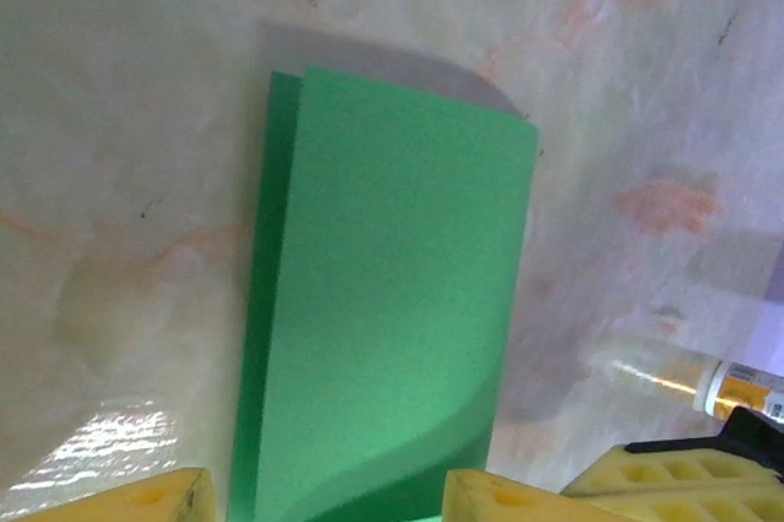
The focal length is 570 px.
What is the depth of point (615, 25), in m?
0.199
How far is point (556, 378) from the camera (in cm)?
24.3
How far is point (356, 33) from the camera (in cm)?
12.0
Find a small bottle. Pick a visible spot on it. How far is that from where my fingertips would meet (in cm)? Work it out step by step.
Where the fingertips would meet: at (327, 460), depth ≈ 9.5 cm
Small bottle: at (650, 366), depth ≈ 33.8 cm
Forward = object depth - fingertip depth = 33.8 - 9.5 = 24.3 cm
Right of the fingertips ≈ 19.6 cm
Down from the fingertips ≈ 2.0 cm
Straight-line distance = √(forward² + right² + down²) = √(24.3² + 19.6² + 2.0²) = 31.3 cm
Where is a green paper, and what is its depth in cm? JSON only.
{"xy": [397, 188], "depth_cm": 12.2}
